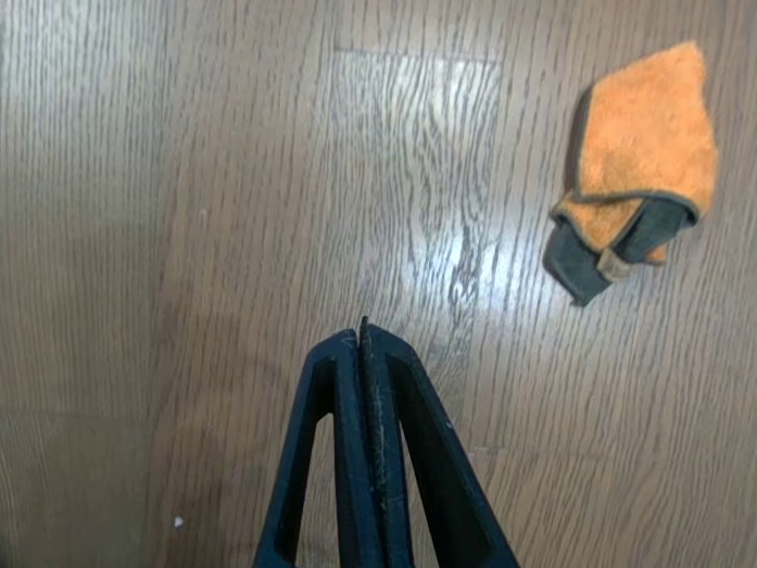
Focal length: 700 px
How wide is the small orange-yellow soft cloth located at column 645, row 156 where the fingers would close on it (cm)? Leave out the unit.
9.5
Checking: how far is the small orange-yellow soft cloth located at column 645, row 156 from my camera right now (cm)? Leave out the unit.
48.0
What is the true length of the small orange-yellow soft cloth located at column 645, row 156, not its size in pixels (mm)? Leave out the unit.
173
